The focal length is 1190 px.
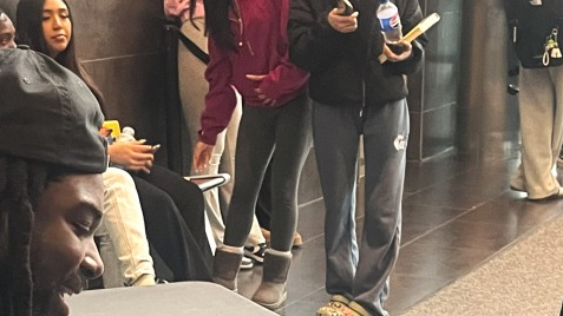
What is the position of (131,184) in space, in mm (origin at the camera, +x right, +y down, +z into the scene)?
(-500, 90, 4017)

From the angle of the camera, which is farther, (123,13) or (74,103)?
(123,13)

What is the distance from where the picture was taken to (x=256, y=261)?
5.46 metres

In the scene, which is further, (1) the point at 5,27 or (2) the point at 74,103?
(1) the point at 5,27

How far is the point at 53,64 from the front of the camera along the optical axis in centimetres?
128

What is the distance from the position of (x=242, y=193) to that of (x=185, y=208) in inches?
20.2

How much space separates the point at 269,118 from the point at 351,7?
609 mm

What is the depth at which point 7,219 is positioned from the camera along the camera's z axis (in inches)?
46.1

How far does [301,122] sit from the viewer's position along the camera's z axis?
465 cm

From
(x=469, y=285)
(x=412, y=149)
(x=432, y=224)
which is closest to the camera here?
(x=469, y=285)

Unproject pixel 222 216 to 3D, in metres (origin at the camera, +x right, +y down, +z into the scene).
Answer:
(-0.27, 0.27, 5.58)

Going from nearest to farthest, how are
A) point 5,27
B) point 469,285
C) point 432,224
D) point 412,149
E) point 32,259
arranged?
point 32,259 < point 5,27 < point 469,285 < point 432,224 < point 412,149

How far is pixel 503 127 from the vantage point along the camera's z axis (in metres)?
8.08

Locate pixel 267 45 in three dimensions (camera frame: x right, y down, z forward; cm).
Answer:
(-5, -44, 466)

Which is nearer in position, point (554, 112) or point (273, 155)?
point (273, 155)

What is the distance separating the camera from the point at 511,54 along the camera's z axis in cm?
789

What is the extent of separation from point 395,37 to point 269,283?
1125 millimetres

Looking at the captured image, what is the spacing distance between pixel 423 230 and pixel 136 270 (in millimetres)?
2493

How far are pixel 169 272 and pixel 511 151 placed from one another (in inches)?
180

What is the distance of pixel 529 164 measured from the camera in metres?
6.77

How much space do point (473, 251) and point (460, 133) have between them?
2.54m

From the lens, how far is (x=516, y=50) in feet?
22.2

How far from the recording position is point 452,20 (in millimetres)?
7952
